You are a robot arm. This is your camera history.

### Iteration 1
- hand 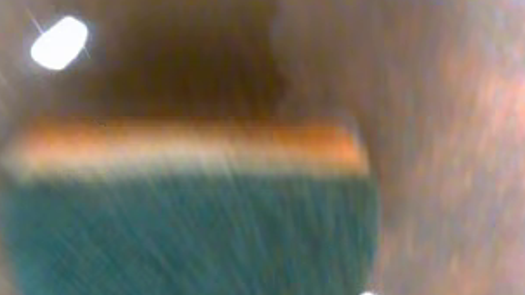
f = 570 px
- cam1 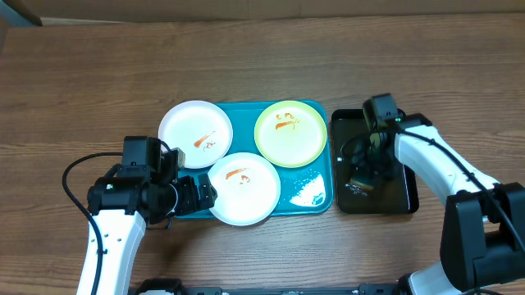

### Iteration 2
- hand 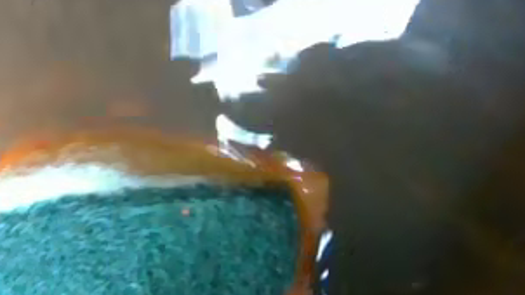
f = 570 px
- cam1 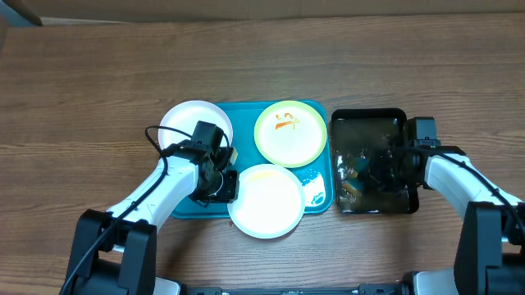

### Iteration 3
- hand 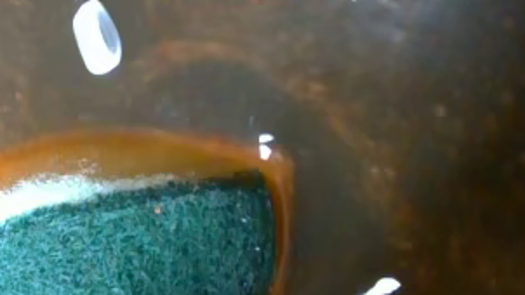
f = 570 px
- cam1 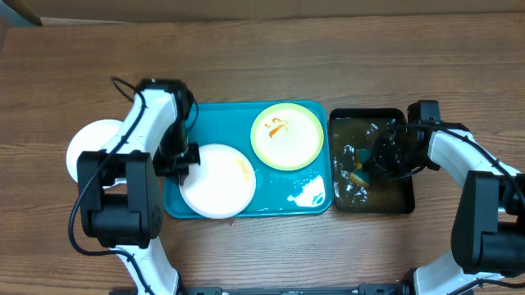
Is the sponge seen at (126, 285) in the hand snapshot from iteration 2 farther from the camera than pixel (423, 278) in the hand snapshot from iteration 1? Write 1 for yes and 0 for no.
0
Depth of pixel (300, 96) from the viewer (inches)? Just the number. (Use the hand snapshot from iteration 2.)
2.9
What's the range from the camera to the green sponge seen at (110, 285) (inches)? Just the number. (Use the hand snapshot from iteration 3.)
2.9
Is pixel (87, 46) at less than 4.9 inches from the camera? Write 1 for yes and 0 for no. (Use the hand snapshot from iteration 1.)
1
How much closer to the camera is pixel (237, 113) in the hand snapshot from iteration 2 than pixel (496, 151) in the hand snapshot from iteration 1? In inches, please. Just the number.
1.2
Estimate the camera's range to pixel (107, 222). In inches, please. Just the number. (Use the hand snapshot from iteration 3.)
2.8
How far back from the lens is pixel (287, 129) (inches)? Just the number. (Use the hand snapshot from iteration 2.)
3.0
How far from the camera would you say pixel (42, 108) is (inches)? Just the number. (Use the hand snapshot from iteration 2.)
3.4
